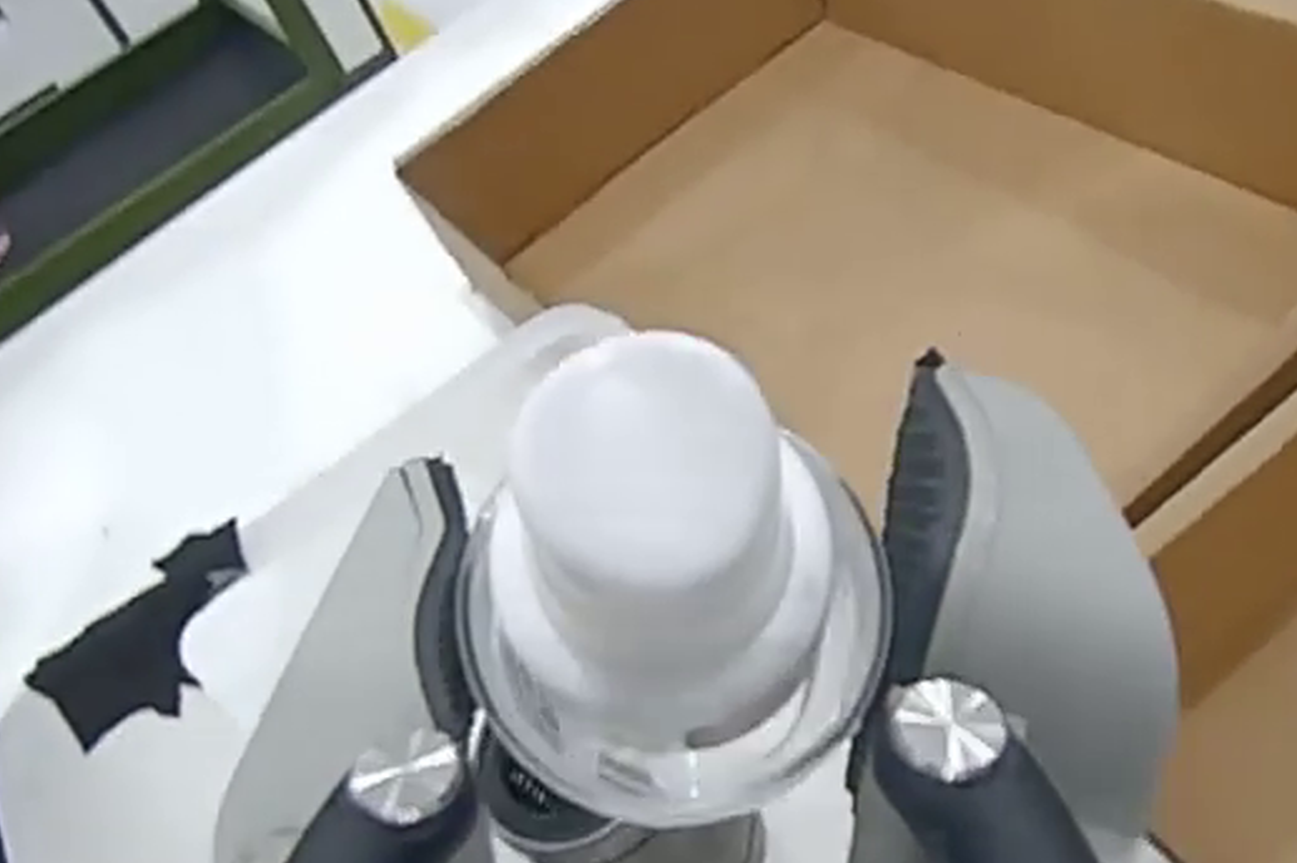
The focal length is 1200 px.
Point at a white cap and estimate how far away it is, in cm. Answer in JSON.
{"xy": [666, 558], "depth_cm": 8.5}
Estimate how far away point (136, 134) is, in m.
1.205
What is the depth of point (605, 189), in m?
0.526
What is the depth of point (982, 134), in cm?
46.4
